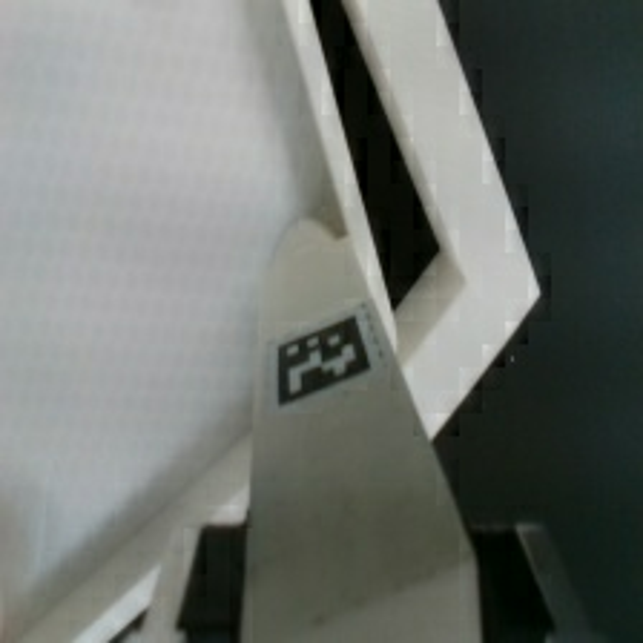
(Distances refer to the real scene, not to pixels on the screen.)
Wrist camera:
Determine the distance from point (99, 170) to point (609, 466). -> 23.2 cm
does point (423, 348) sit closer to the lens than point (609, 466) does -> Yep
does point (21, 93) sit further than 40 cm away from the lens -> Nope
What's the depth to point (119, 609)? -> 19.7 cm
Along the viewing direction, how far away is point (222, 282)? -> 17.9 cm
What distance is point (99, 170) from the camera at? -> 16.8 cm
